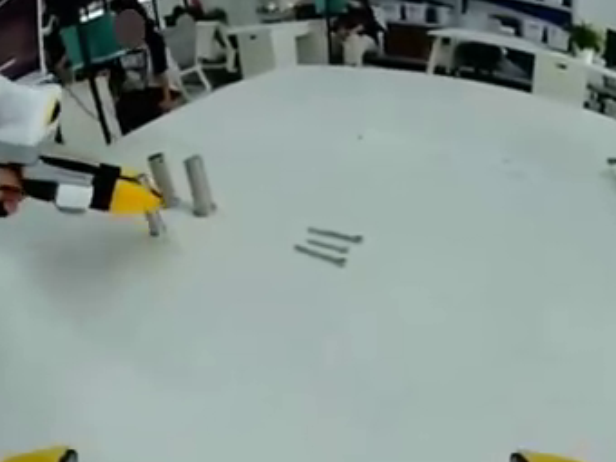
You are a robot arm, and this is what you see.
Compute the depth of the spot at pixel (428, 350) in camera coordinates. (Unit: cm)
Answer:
24.2
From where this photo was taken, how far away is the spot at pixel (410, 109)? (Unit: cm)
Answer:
69.3
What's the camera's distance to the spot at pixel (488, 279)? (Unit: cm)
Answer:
29.6
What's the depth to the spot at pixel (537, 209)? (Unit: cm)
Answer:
38.6
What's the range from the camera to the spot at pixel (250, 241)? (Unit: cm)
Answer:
36.0
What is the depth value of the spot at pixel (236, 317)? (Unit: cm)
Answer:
27.8
